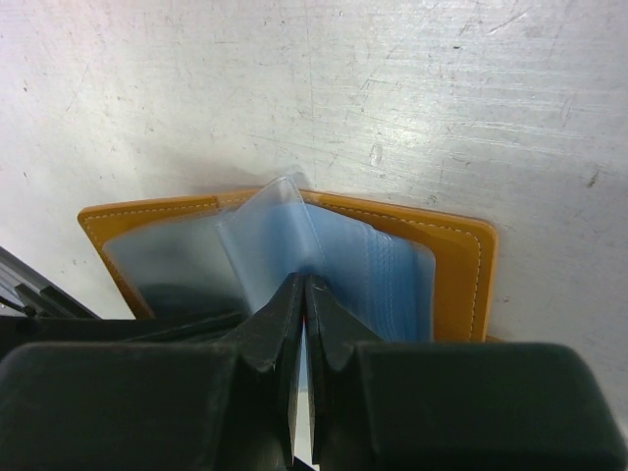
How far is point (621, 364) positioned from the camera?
3.98 inches

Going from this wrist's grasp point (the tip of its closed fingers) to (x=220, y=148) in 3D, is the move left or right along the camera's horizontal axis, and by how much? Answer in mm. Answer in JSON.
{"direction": "left", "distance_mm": 34}

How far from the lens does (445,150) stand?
0.336 ft

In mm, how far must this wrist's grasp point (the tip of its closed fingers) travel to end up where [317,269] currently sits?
8

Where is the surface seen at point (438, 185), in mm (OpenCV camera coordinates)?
(35, -14, 108)

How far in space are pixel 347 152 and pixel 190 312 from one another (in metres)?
0.110

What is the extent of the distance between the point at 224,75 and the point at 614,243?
0.413 ft

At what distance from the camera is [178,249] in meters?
0.167

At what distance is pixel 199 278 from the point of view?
0.568 feet

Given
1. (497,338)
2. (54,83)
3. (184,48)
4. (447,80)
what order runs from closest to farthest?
(447,80)
(497,338)
(184,48)
(54,83)

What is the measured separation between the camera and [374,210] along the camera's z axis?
4.85 inches

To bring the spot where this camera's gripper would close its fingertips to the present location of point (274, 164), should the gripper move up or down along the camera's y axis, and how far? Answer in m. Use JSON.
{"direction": "up", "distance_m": 0.044}

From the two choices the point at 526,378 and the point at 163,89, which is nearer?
the point at 526,378

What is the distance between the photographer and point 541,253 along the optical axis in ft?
0.329

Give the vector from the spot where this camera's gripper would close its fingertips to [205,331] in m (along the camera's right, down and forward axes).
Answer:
(-0.041, 0.021, 0.010)

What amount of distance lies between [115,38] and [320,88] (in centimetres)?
10.4

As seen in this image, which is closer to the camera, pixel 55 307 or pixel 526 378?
pixel 526 378

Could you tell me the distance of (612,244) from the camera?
3.52 inches

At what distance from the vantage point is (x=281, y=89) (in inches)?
4.89

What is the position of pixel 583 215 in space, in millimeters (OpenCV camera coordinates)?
(64, -4, 90)

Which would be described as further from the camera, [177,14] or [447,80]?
[177,14]

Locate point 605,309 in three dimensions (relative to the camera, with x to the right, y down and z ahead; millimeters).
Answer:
(75, 19, 97)

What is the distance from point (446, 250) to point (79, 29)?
0.183m

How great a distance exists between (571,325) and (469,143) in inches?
2.25

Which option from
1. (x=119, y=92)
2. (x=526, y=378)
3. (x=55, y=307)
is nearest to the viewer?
(x=526, y=378)

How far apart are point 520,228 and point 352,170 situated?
0.051 m

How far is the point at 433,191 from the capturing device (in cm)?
11.0
